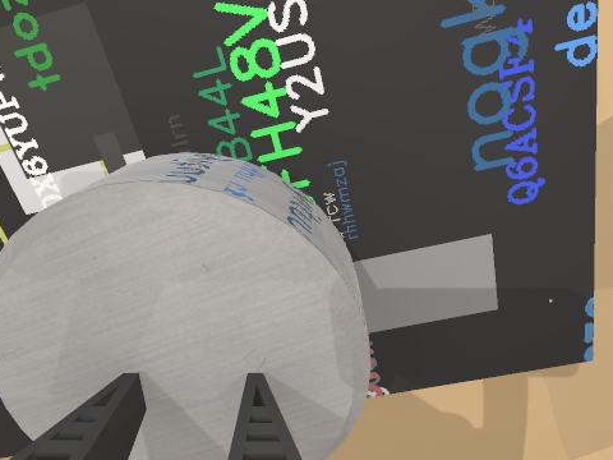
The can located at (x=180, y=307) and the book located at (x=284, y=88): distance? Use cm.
6 cm.
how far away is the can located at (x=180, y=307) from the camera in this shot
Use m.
0.08 m.
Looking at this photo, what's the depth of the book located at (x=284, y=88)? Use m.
0.10 m.
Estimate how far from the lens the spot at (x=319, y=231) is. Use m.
0.09 m.
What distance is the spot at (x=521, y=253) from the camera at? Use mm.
112 mm.
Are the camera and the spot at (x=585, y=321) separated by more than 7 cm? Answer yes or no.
Yes.
